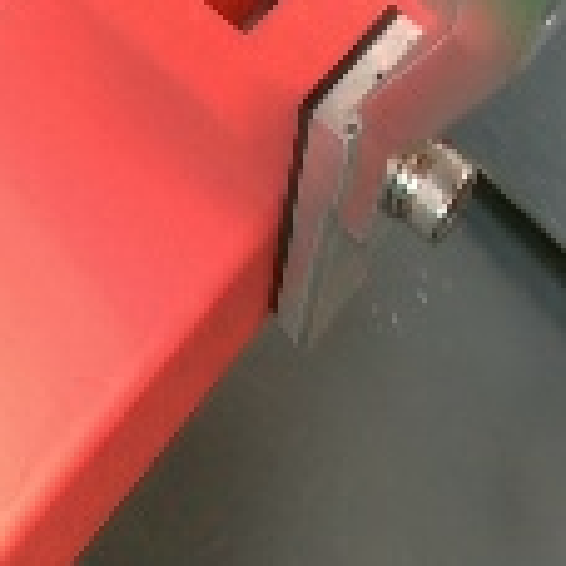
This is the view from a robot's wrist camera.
the surface at x=543, y=533 vs the surface at x=151, y=285 nearer camera ... The surface at x=151, y=285.
camera proximity the surface at x=558, y=459 vs the surface at x=27, y=215 ... The surface at x=27, y=215.
the surface at x=374, y=42 depth estimate ... 12.1 cm.
depth reading for the surface at x=47, y=161 ... 12.4 cm.
the surface at x=270, y=255 distance to camera ... 13.0 cm.
